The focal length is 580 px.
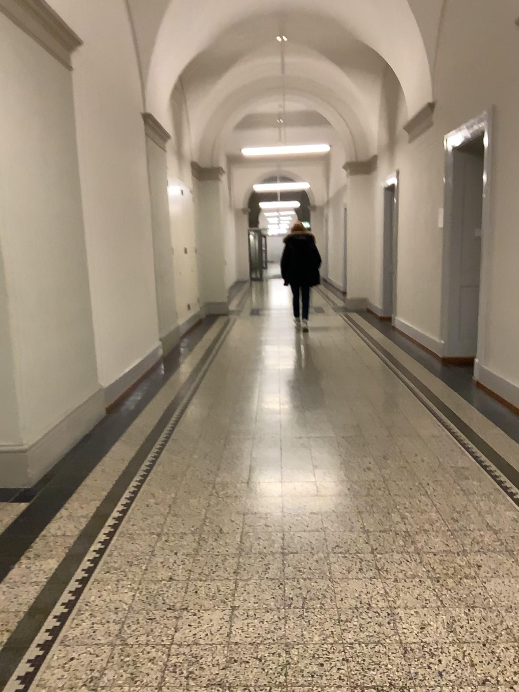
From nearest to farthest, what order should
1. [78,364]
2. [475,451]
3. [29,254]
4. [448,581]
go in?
[448,581] < [29,254] < [475,451] < [78,364]

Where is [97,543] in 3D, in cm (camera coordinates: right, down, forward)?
(-77, 98, 274)

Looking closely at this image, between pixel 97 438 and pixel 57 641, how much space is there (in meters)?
2.25

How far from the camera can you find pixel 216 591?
2.33 metres

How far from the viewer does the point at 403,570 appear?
244 cm

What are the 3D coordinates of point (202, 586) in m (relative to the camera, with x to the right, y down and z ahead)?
(-0.23, 1.02, 2.37)

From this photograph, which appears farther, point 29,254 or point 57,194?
point 57,194

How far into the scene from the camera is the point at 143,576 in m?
2.46

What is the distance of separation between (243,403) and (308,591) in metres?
2.73

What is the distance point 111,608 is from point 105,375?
2.94 meters

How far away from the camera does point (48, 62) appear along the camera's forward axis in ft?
13.0

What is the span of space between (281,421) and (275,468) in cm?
87

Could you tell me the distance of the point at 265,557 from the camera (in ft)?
8.46

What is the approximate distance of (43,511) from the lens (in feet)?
10.2

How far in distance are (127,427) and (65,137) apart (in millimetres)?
2217

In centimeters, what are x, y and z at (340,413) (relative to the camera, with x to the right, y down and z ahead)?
(66, 60, 463)

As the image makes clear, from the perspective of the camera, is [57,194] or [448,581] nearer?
[448,581]

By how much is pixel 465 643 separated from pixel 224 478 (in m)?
1.77

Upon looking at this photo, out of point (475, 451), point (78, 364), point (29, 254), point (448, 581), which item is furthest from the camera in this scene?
point (78, 364)

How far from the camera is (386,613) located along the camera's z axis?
2150 millimetres

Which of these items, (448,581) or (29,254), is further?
(29,254)

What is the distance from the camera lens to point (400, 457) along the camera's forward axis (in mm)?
3754

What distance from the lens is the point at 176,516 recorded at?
9.86ft
